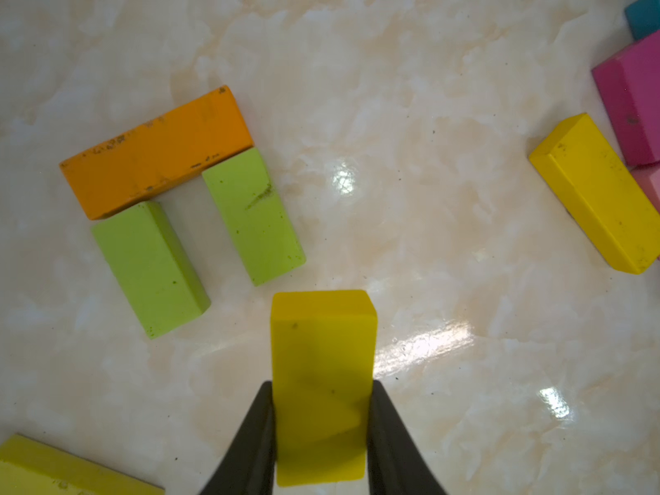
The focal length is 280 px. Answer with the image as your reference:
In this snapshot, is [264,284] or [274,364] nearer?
[274,364]

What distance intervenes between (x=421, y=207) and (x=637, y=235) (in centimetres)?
12.1

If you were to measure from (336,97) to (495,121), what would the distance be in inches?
3.64

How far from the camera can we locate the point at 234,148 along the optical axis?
0.13m

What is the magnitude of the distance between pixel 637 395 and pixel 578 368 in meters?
0.05

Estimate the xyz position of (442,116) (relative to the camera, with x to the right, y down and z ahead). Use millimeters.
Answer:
(63, -69, 157)

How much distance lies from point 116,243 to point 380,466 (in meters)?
0.14

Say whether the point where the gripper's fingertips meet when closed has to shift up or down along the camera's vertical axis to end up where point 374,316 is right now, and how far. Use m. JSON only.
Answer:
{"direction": "up", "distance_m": 0.031}

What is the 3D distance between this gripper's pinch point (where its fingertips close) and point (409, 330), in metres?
0.09

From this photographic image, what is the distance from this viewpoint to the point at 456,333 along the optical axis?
174 mm

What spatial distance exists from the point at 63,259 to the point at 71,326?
3.5cm

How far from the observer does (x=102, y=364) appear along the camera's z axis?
15.3cm

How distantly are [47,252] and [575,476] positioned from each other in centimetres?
35.3

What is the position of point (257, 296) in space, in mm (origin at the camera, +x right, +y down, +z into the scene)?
(-42, 26, 158)

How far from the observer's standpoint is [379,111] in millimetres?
153

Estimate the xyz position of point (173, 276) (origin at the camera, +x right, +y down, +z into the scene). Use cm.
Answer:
(-7.9, 1.3, 13.8)

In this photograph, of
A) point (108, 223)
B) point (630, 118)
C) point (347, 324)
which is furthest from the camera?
point (630, 118)

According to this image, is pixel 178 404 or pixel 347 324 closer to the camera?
pixel 347 324

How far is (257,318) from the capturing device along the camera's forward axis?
0.524 feet

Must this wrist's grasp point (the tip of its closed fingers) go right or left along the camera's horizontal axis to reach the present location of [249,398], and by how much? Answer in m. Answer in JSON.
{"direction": "left", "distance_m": 0.046}

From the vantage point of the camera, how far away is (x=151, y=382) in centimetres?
15.8

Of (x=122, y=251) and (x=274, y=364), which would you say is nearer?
(x=274, y=364)

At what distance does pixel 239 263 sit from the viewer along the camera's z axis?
155 millimetres

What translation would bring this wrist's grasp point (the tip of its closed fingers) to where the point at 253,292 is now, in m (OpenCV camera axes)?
(-0.042, -0.025, 0.061)

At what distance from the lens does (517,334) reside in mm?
179

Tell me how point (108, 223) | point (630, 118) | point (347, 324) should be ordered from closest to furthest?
point (347, 324), point (108, 223), point (630, 118)

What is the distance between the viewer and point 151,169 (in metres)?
0.13
